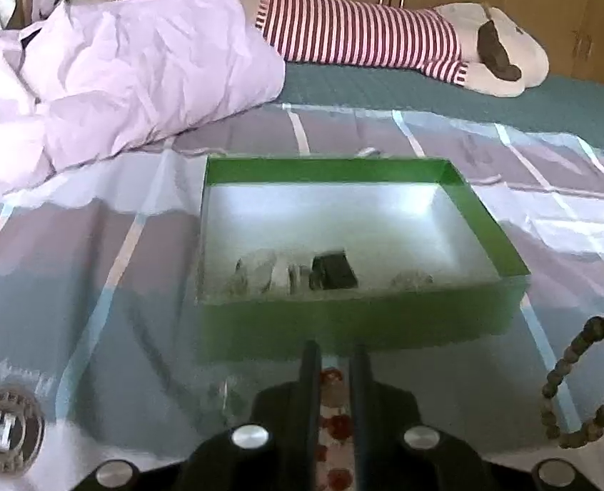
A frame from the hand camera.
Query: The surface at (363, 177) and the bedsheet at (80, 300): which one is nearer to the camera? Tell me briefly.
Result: It's the bedsheet at (80, 300).
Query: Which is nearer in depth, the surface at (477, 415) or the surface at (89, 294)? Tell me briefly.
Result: The surface at (477, 415) is the nearer one.
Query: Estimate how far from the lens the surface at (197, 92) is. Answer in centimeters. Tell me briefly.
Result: I'd say 60.9 centimetres.
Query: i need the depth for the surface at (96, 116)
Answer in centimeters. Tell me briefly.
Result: I'd say 51.6 centimetres.
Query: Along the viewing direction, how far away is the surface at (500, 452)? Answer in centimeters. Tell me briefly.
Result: Close to 28.2 centimetres.
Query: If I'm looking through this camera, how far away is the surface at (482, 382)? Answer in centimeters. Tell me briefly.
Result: It's roughly 33.3 centimetres from the lens.
